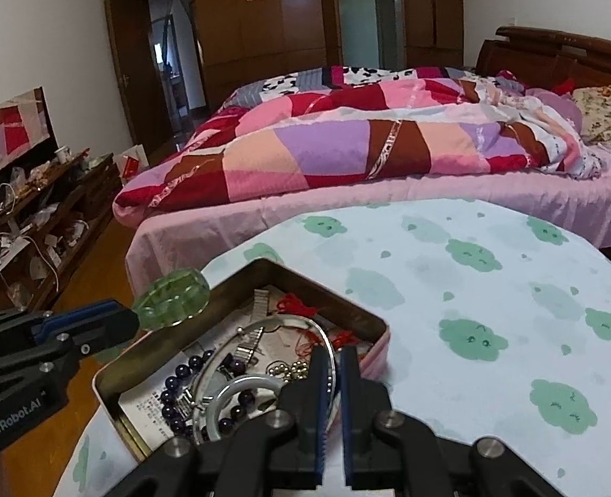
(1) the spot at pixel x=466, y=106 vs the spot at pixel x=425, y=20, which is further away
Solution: Of the spot at pixel x=466, y=106 and the spot at pixel x=425, y=20, the more remote from the camera is the spot at pixel x=425, y=20.
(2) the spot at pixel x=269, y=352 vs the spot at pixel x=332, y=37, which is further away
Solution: Of the spot at pixel x=269, y=352 and the spot at pixel x=332, y=37, the more remote from the camera is the spot at pixel x=332, y=37.
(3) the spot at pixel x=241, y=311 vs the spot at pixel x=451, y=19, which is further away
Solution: Of the spot at pixel x=241, y=311 and the spot at pixel x=451, y=19, the more remote from the camera is the spot at pixel x=451, y=19.
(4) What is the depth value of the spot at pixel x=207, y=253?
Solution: The spot at pixel x=207, y=253 appears at a camera distance of 0.844 meters.
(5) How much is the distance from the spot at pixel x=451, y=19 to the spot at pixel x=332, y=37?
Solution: The segment joining the spot at pixel x=451, y=19 and the spot at pixel x=332, y=37 has a length of 1.275 meters.
